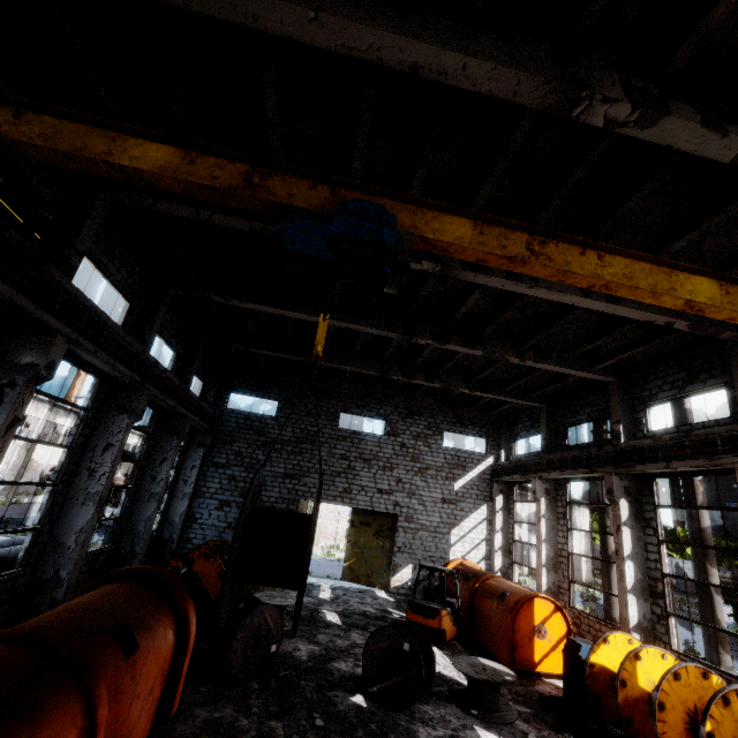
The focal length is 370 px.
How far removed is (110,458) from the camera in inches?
423

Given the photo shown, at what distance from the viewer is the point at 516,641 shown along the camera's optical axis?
1160 cm

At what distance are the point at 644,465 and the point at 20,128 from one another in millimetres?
16789

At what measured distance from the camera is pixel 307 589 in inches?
692

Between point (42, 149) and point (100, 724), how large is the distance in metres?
7.26

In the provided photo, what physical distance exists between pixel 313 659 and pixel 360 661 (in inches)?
53.4

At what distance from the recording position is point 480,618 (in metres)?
13.5

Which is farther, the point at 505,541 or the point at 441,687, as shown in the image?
the point at 505,541

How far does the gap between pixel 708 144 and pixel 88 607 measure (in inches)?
461

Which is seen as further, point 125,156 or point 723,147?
point 723,147

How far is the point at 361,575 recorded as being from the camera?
66.2 feet

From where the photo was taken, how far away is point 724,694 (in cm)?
641

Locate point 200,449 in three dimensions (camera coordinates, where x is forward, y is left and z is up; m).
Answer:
(19.45, 8.91, -4.22)

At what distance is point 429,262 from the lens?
9.41 m

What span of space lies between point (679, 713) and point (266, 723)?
7.88 m

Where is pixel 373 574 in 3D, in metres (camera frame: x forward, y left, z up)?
(19.98, -0.22, -11.15)

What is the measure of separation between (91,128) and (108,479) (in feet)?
30.3

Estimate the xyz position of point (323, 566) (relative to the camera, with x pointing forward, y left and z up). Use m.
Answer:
(25.98, 3.21, -13.93)

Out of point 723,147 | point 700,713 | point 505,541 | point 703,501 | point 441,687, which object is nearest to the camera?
point 723,147

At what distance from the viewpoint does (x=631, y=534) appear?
12.6 meters

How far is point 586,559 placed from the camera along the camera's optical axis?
128 feet

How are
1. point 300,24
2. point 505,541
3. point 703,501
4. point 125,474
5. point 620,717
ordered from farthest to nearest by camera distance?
point 125,474, point 505,541, point 703,501, point 620,717, point 300,24

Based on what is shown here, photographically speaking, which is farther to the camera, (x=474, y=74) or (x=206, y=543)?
(x=206, y=543)
